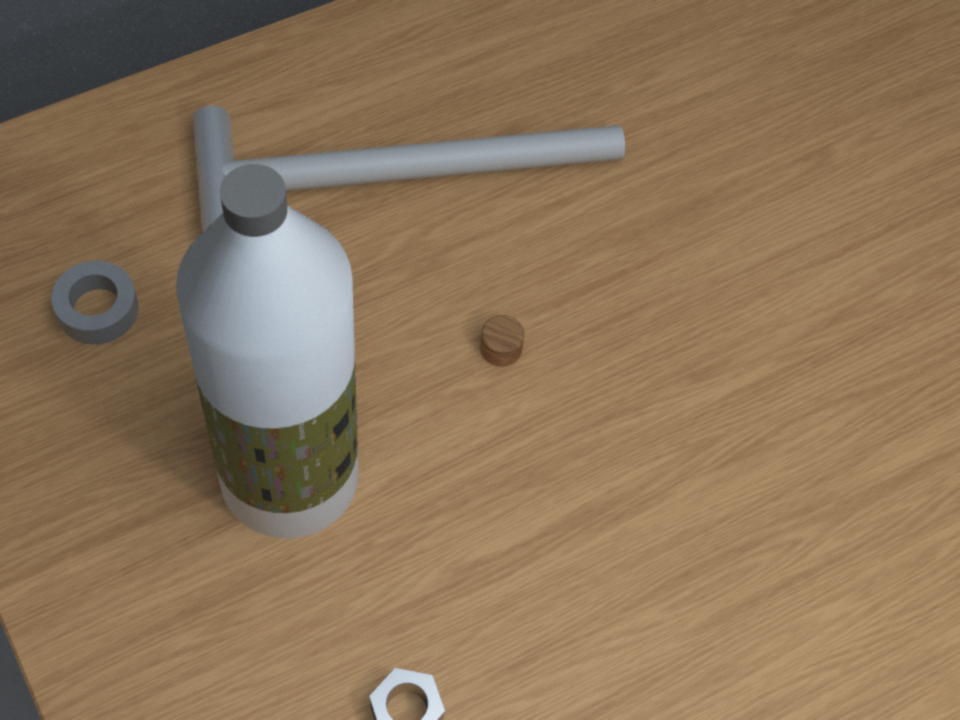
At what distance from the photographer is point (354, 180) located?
1051 mm

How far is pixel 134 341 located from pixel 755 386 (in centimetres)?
41.7

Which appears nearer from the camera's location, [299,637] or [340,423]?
[340,423]

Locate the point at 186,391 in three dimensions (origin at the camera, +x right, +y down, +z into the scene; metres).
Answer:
(-0.192, 0.021, 0.980)

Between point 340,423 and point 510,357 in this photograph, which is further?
point 510,357

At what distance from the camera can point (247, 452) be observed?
83.0 centimetres

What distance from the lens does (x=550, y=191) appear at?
3.524 feet

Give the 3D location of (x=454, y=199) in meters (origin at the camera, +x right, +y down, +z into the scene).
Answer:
(-0.018, -0.114, 1.066)

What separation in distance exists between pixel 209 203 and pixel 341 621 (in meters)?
0.306

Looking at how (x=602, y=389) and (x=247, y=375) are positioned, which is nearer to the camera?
(x=247, y=375)

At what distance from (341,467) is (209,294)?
196 mm

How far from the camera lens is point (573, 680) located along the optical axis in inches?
35.44

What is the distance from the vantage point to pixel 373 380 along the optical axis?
3.253 ft

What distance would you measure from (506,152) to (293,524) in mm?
316

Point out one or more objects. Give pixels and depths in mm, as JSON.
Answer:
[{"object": "bottle", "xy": [273, 357], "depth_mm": 732}]

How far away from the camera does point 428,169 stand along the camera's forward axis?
3.462 ft

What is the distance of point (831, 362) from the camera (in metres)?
1.018

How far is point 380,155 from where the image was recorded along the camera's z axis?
3.443 ft
